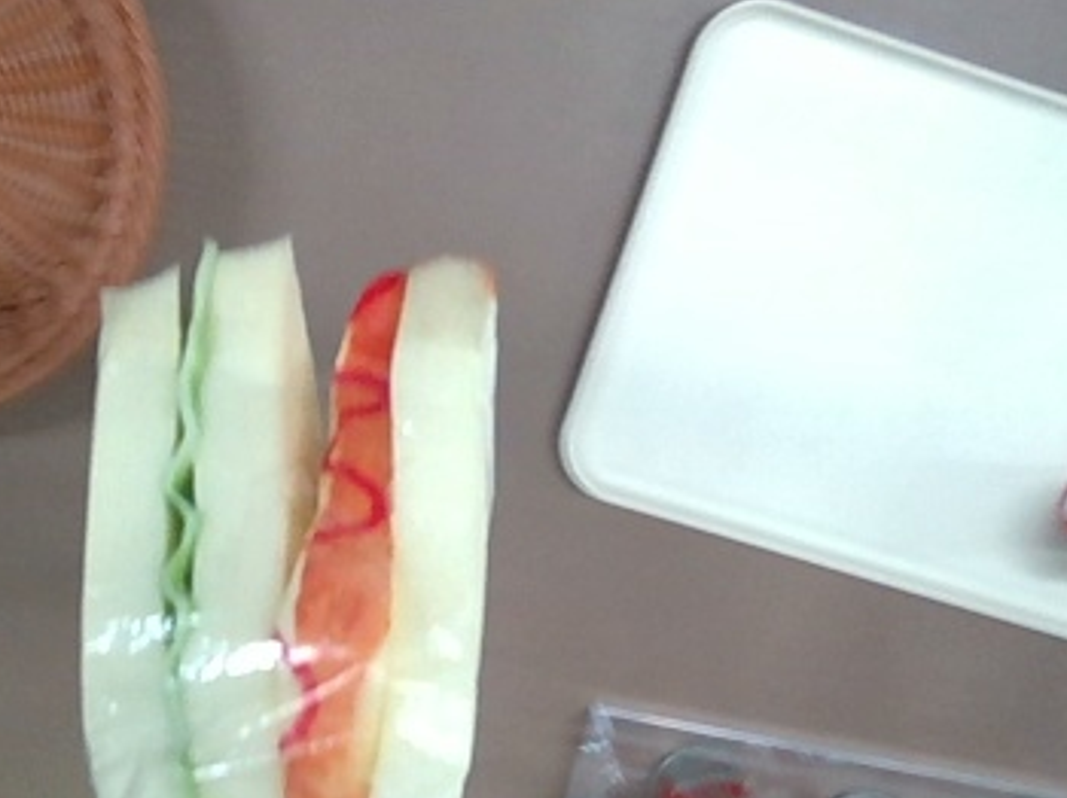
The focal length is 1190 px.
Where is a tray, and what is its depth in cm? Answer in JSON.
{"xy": [916, 287], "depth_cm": 60.6}
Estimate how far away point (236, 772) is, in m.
0.117
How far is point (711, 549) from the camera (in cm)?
64.4
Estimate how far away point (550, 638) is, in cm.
65.8
